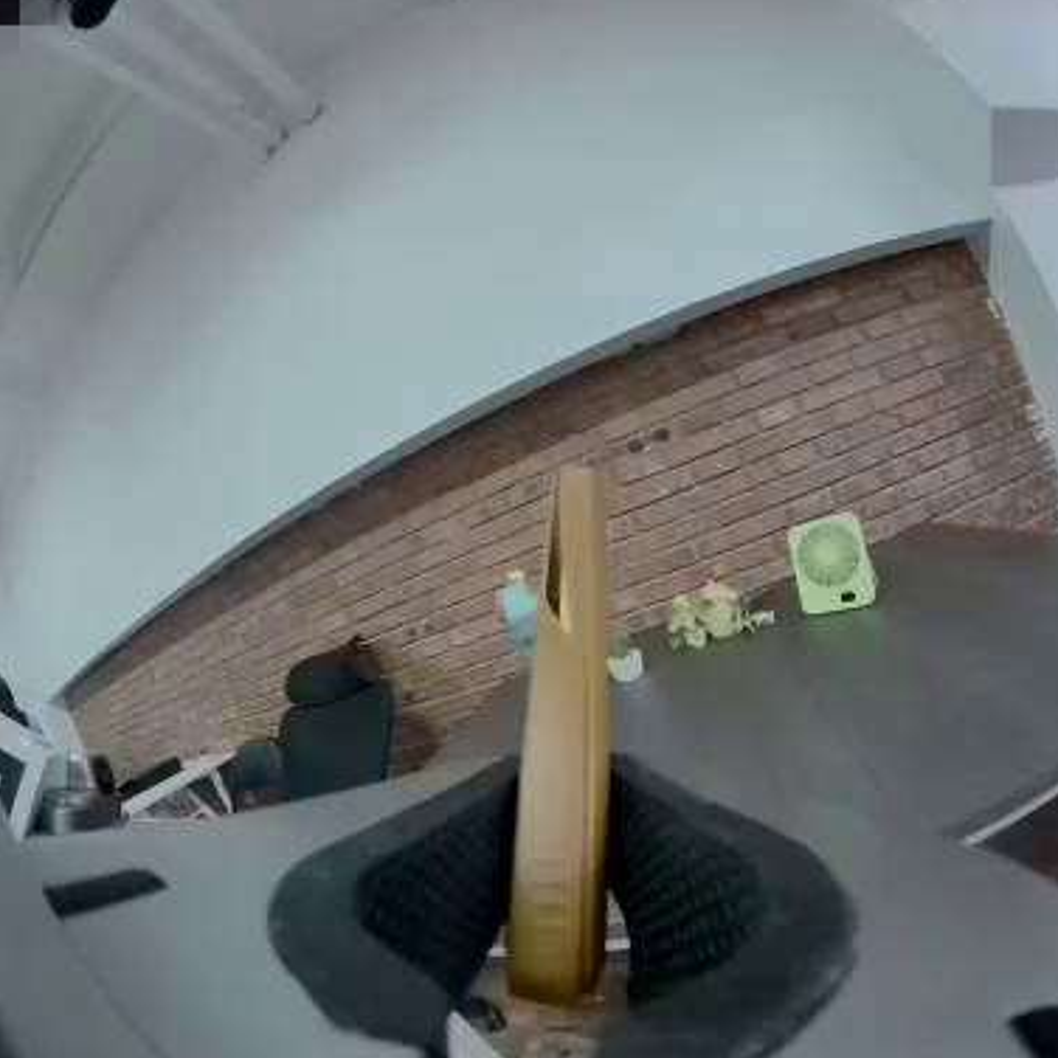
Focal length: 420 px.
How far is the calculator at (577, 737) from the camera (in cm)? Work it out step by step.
Real size ≈ 1.9 cm
Opposite edges: (526, 735), (610, 739)
Size in the image = sqrt((610 - 526)^2 + (739 - 735)^2) = 84 px
Depth = focal length * real size / size in the image = 420 * 1.9 / 84 = 9.5 cm
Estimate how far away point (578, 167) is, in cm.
83.3
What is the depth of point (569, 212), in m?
0.854
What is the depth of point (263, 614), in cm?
132.7
